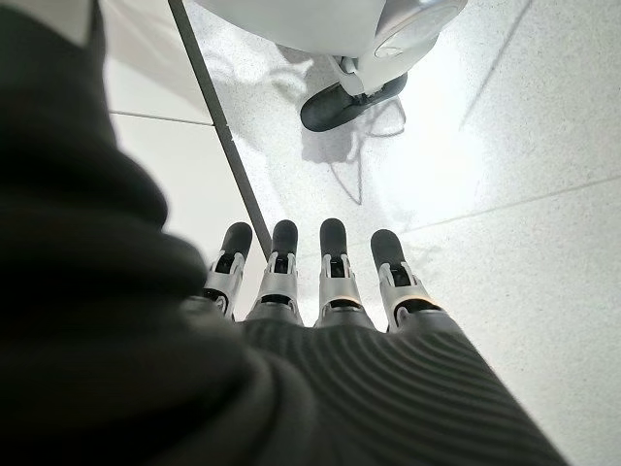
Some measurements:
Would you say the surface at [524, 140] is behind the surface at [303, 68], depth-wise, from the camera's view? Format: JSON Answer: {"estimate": false}
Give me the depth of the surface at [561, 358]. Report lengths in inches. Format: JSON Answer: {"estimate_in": 19.4}
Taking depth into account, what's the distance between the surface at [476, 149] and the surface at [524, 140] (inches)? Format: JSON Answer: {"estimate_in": 2.5}
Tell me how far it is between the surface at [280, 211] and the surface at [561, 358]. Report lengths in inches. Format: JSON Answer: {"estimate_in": 22.0}
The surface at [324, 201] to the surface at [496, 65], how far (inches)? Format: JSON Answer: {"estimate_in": 13.1}
